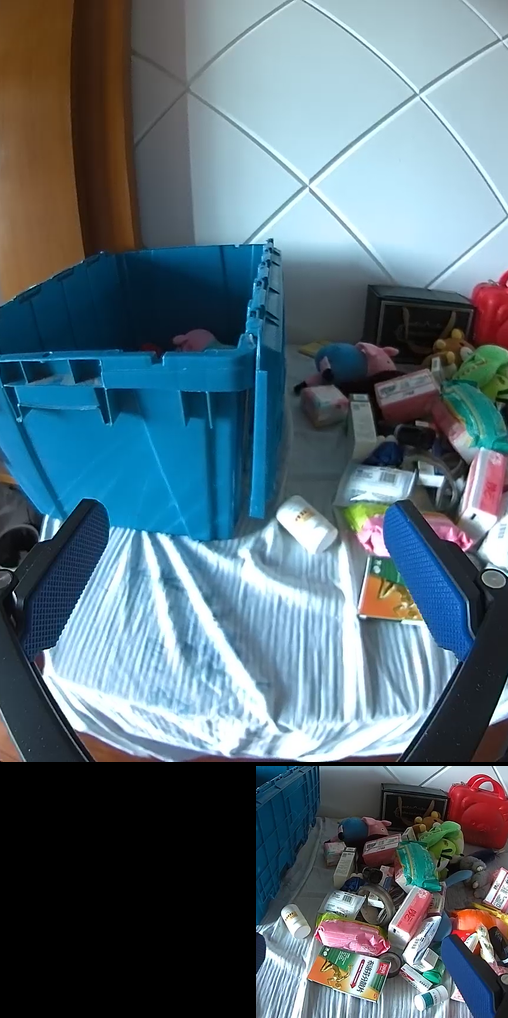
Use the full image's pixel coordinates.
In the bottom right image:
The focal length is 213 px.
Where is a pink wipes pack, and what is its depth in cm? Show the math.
Pixel: (352, 933)
Edge pixels: (316, 927), (389, 944)
Span in the image = √((389 − 316)² + (944 − 927)²) = 75 px
True span ≈ 14.6 cm
Distance = focal length × true span ÷ span in the image = 213 × 14.6 ÷ 75 = 41.5 cm
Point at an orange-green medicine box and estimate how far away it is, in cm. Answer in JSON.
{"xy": [348, 973], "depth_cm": 37.1}
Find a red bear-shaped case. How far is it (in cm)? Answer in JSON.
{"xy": [480, 812], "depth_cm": 69.6}
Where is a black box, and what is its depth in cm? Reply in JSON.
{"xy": [412, 806], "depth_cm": 79.7}
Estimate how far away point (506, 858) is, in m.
0.736
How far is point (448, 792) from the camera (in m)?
0.852
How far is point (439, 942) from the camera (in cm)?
40.1
